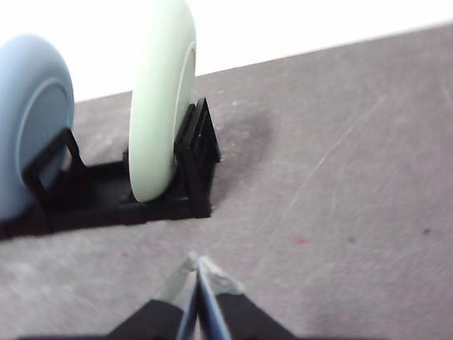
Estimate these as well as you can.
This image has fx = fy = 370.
(1) Straight-line distance, gripper fingertips to the plate at (x=21, y=105)?
Solution: 27.6 cm
